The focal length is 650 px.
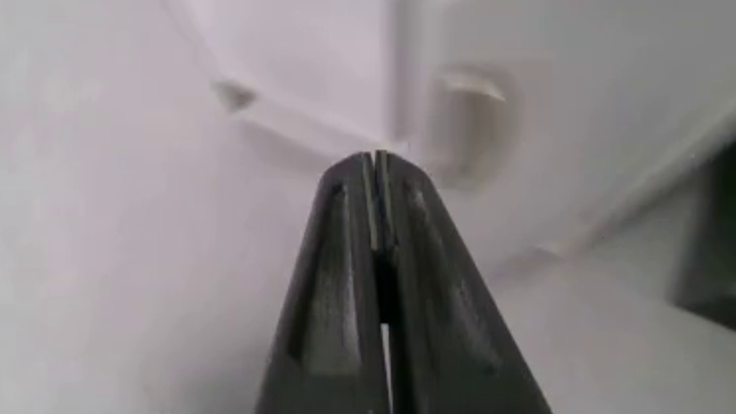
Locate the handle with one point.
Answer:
(476, 107)

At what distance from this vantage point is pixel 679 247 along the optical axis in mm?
869

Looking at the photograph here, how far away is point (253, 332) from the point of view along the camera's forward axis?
0.854 m

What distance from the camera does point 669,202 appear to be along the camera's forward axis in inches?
34.94

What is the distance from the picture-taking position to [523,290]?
2.781ft

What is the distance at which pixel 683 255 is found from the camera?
86.5 cm

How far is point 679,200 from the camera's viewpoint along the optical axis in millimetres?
883

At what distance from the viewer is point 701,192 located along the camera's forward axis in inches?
34.88

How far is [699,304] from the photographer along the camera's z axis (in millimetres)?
827
